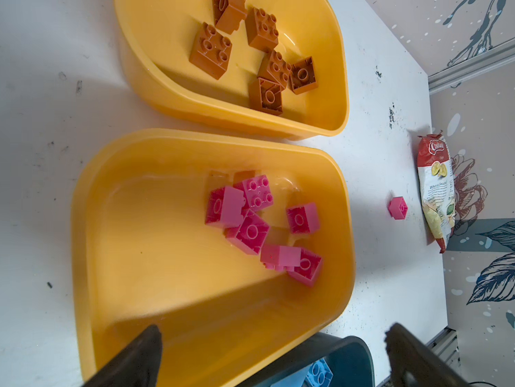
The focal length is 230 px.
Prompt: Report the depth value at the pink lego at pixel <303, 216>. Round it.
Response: 28 centimeters

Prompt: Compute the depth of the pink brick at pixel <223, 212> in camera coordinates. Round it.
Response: 20 centimeters

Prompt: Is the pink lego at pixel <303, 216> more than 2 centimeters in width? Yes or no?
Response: yes

